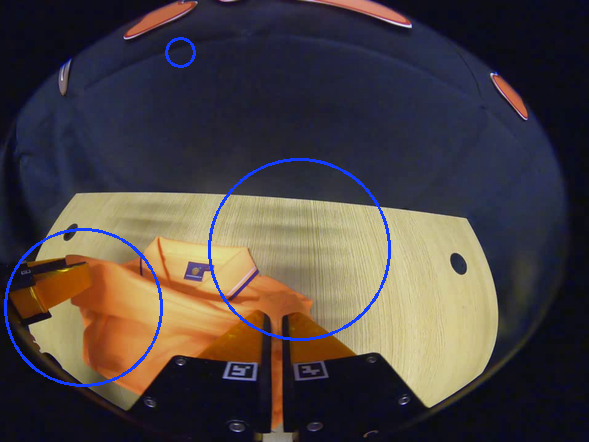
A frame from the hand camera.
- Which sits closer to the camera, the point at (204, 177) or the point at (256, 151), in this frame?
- The point at (256, 151)
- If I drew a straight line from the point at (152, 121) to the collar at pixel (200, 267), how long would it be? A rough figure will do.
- Approx. 0.25 m
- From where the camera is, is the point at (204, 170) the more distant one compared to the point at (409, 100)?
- Yes
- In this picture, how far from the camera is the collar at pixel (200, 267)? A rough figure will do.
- Approx. 0.23 m
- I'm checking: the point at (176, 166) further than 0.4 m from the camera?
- No
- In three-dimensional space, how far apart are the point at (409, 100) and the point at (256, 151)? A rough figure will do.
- Approx. 0.23 m
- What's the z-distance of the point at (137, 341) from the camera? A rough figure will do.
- Approx. 0.14 m
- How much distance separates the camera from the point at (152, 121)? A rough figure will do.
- Approx. 0.20 m
